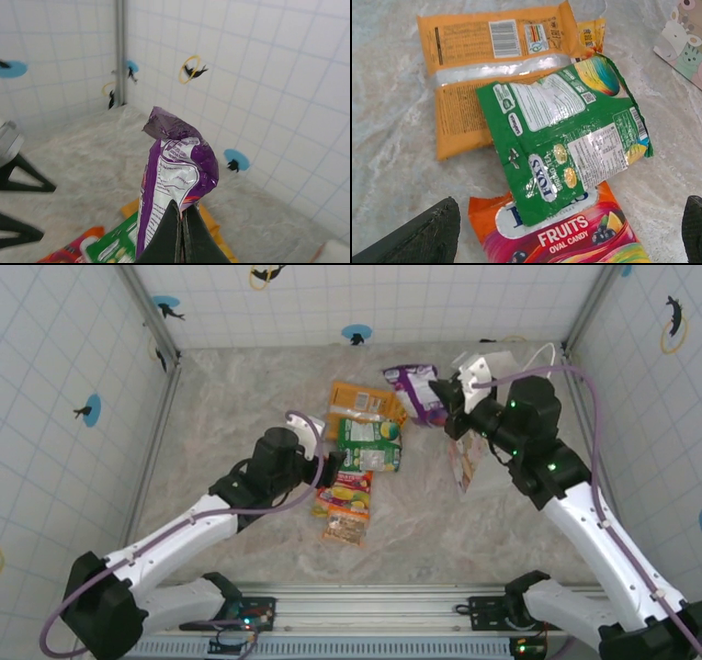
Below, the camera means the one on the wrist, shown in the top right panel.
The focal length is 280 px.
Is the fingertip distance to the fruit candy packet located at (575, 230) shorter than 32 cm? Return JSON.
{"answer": true}
